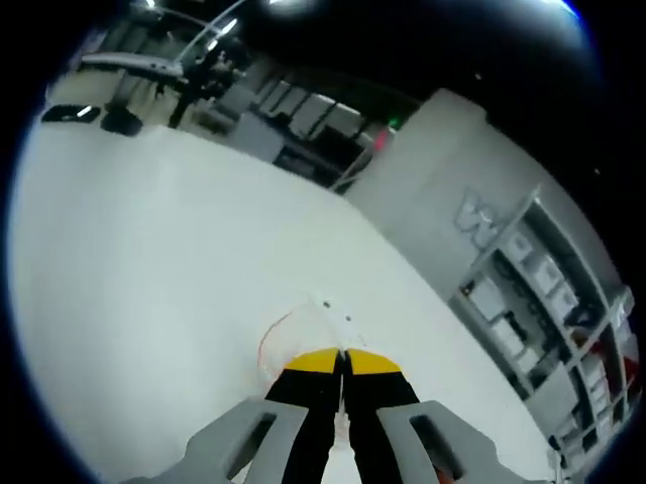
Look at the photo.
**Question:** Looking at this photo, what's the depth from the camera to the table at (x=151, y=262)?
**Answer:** Maybe 13.1 cm.

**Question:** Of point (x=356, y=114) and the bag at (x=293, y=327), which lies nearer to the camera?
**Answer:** the bag at (x=293, y=327)

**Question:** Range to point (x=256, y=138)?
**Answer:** Its depth is about 181.3 cm.

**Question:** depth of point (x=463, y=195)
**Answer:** Estimated at 212.9 cm.

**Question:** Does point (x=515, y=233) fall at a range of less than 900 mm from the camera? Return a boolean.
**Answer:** false

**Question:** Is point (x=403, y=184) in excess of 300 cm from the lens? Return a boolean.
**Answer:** false

